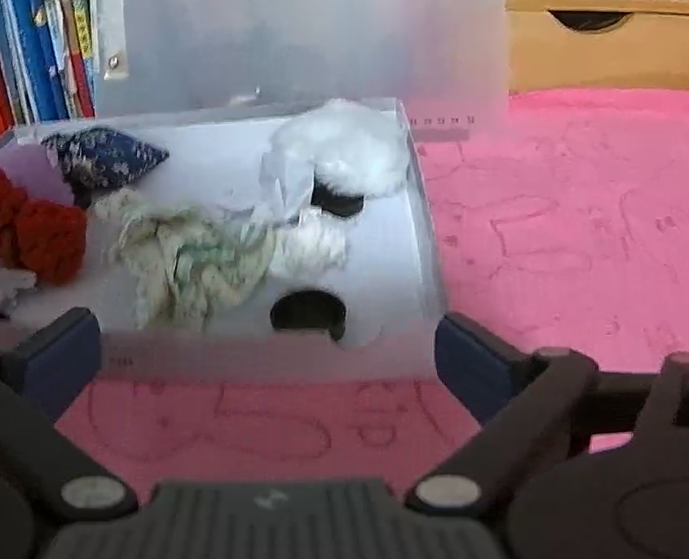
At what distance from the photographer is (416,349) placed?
23.7 centimetres

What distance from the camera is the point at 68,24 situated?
1.394ft

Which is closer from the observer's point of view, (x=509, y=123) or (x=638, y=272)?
(x=638, y=272)

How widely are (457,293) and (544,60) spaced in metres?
0.252

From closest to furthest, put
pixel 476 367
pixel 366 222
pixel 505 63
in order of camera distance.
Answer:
1. pixel 476 367
2. pixel 366 222
3. pixel 505 63

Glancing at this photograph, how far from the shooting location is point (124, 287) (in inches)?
11.83

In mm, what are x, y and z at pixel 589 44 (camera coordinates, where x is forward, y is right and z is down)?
(434, 202, -179)

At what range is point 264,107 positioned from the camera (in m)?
0.409

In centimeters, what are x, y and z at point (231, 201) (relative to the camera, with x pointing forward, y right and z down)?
(36.0, -6.8, -4.7)

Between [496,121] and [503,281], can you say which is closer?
[503,281]

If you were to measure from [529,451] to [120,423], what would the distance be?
0.204 m

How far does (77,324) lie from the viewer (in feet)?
0.376

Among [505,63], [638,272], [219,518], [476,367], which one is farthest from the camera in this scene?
[505,63]

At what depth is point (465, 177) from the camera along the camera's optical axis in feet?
1.247

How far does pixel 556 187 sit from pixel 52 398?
0.332 m

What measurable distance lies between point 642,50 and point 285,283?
14.25 inches

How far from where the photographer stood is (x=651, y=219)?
332 millimetres

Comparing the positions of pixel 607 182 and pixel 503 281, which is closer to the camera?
pixel 503 281

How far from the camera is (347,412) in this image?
0.240 m

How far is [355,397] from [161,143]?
255 mm

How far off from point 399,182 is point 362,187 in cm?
2.4

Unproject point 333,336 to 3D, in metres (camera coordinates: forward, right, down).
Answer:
(0.232, -0.004, 0.022)

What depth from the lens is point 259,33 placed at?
1.363 ft
